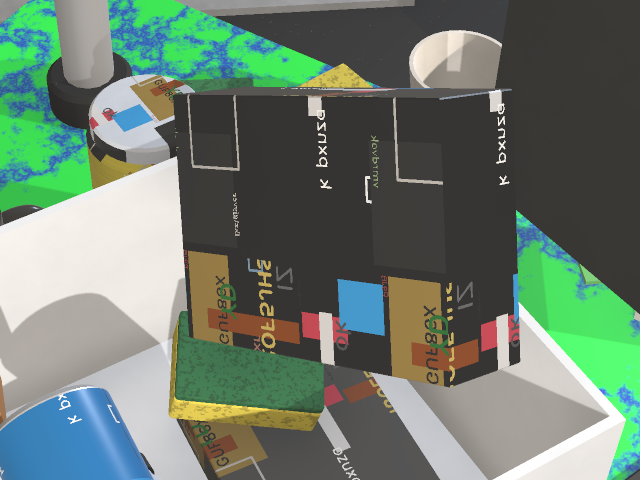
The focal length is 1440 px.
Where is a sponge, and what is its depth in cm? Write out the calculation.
Position in the image: (242, 384)
Edge pixels: (171, 364), (323, 378)
Size in the image = √((323 − 171)² + (378 − 364)²) = 153 px
True size ≈ 9.7 cm
Distance = focal length × true size / size in the image = 1440 × 9.7 / 153 = 91.3 cm
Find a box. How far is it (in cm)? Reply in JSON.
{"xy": [353, 226], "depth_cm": 77.3}
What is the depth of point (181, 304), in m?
0.994
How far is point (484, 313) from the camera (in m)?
0.759
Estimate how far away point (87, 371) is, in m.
0.986
